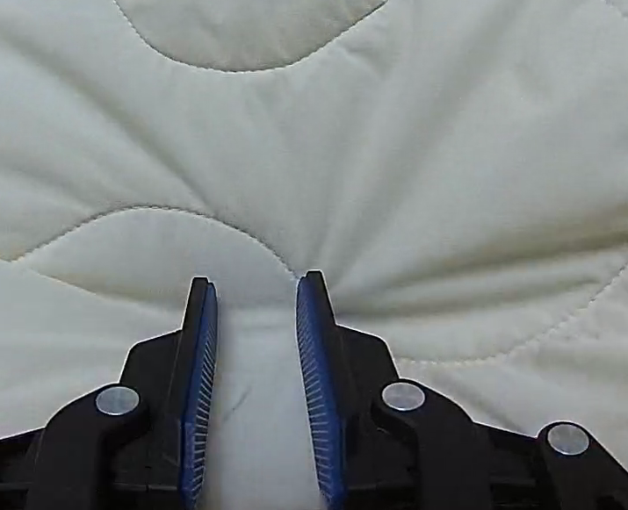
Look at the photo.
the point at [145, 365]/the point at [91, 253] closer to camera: the point at [145, 365]
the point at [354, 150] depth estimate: 11.5 centimetres
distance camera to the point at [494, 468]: 7.2 centimetres
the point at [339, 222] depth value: 11.5 centimetres
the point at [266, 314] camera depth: 11.5 centimetres
